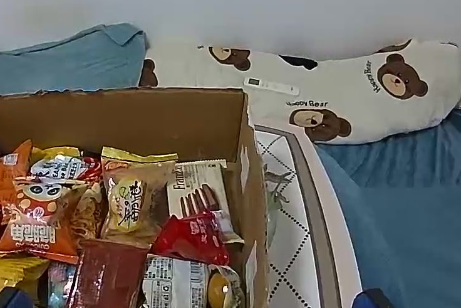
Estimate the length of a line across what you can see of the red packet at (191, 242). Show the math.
True size ≈ 4.2 cm
Edges: (189, 259), (197, 214)
Size in the image = √((197 − 189)² + (259 − 214)²) = 46 px
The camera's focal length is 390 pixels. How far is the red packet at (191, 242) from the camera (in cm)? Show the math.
Distance = focal length × true size / size in the image = 390 × 4.2 / 46 = 35.6 cm
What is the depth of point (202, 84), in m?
1.154
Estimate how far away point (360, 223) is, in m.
0.433
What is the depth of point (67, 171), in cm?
43.9
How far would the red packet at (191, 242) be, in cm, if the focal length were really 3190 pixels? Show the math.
Distance = focal length × true size / size in the image = 3190 × 4.2 / 46 = 291.3 cm
